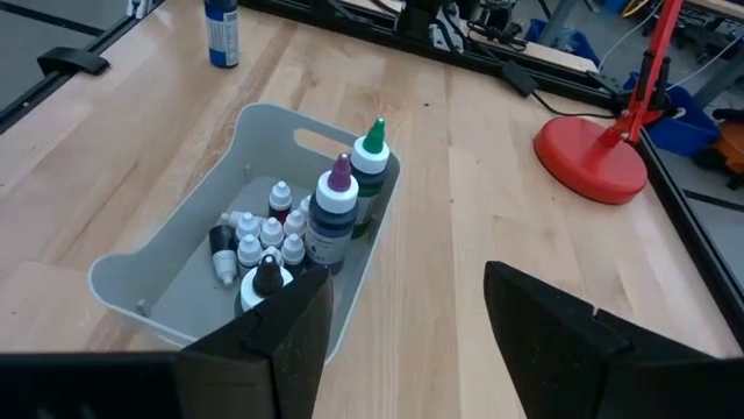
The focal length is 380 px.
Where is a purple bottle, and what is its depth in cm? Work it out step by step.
Position in the image: (334, 208)
Endpoints: (310, 206), (355, 217)
Apparent span = √((355 − 310)² + (217 − 206)²) = 46 px
Real span ≈ 3.2 cm
Depth = focal length × real span / apparent span = 380 × 3.2 / 46 = 26.4 cm
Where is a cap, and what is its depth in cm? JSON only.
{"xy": [293, 249], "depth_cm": 27.6}
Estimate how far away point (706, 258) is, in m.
0.422
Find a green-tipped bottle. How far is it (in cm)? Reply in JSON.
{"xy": [370, 153], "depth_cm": 26.8}
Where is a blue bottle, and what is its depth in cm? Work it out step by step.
Position in the image: (226, 42)
Endpoints: (207, 34), (237, 33)
Apparent span = √((237 − 207)² + (34 − 33)²) = 30 px
Real span ≈ 3.3 cm
Depth = focal length × real span / apparent span = 380 × 3.3 / 30 = 41.8 cm
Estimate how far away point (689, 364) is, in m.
0.045
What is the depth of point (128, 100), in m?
0.386
